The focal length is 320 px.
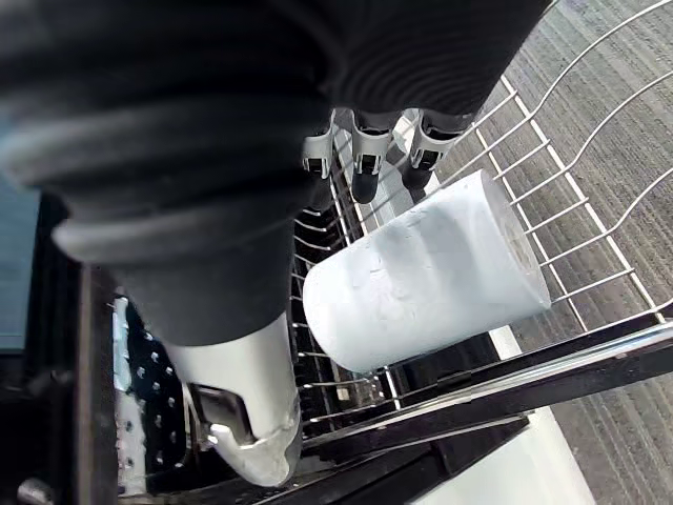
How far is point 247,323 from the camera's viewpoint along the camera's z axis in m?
0.066

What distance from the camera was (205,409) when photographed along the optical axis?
0.073 meters

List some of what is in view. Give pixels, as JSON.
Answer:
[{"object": "cup", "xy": [421, 279]}]

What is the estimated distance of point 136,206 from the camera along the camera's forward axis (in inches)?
2.04

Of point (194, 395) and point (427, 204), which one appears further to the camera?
point (427, 204)

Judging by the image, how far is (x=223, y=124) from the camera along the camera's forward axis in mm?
48

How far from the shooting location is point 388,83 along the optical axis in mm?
70

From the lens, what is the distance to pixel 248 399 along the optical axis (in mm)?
73

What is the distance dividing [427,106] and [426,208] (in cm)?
5.5

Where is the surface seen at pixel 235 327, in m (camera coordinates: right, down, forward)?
(-0.019, 0.013, 0.065)

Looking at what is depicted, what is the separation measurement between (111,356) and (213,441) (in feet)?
0.245

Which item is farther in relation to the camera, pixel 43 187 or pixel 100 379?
pixel 100 379

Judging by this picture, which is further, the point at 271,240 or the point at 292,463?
the point at 292,463

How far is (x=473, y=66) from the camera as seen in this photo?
0.067m

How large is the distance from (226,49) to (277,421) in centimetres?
7.7

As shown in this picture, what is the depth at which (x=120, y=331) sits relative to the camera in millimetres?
160

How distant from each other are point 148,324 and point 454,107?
0.092m

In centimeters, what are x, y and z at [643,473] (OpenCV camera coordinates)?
(45.1, 29.9, 43.9)
